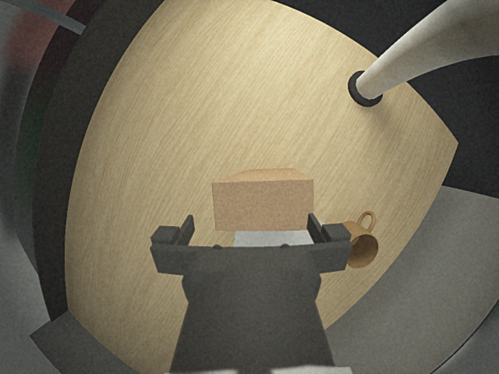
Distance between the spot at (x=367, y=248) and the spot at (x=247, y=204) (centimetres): 34.3
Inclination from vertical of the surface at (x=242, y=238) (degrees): 90
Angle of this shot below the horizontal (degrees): 79
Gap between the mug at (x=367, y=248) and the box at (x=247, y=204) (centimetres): 13.6
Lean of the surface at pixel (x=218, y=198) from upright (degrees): 90
